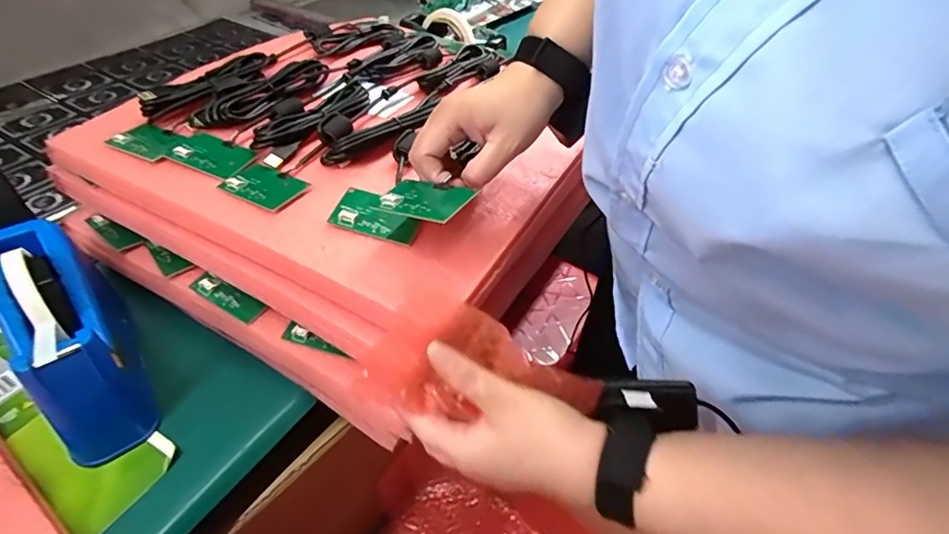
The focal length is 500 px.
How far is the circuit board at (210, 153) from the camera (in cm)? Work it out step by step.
Endpoints: (166, 156), (255, 153)
Real span ≈ 8.2 cm
Span in the image = √((255 - 166)² + (156 - 153)²) = 89 px
Depth = focal length · real span / span in the image = 500 · 8.2 / 89 = 46.1 cm
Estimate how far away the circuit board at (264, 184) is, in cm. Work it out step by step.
Endpoints: (218, 186), (309, 184)
Real span ≈ 7.8 cm
Span in the image = √((309 - 218)² + (186 - 184)²) = 91 px
Depth = focal length · real span / span in the image = 500 · 7.8 / 91 = 42.9 cm
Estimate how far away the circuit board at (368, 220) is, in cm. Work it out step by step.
Endpoints: (337, 204), (418, 228)
Real span ≈ 7.0 cm
Span in the image = √((418 - 337)² + (228 - 204)²) = 84 px
Depth = focal length · real span / span in the image = 500 · 7.0 / 84 = 41.7 cm
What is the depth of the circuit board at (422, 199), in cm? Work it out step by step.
Endpoints: (381, 195), (464, 207)
Real span ≈ 6.1 cm
Span in the image = √((464 - 381)² + (207 - 195)²) = 84 px
Depth = focal length · real span / span in the image = 500 · 6.1 / 84 = 36.3 cm
